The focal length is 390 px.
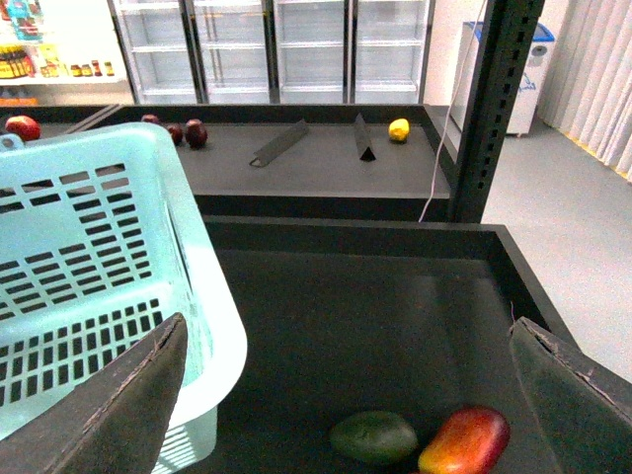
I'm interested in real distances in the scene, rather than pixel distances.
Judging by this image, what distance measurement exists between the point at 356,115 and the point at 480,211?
0.860 m

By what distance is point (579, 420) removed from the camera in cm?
7.7

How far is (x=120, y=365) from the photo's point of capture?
0.076m

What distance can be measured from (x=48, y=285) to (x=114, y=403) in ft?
1.368

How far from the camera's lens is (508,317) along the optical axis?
667mm

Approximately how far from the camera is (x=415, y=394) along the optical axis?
0.540 metres

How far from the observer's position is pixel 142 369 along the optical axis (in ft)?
0.252

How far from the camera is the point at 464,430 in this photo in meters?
0.442

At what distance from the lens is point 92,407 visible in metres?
0.067

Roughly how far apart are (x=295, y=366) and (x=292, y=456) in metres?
0.136

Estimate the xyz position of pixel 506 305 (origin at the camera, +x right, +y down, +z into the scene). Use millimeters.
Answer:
(334, 113, 689)

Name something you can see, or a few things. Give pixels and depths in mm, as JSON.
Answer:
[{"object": "orange-yellow-and-red fruit", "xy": [465, 440], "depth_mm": 430}, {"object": "dark green avocado", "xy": [373, 437], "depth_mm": 446}, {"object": "black post", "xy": [499, 100], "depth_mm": 653}]

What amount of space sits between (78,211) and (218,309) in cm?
24.2

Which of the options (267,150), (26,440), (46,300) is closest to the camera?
(26,440)

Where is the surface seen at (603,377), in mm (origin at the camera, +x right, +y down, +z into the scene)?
(56, 27, 76)

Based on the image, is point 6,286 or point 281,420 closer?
point 6,286

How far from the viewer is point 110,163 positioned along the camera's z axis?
36.7 centimetres
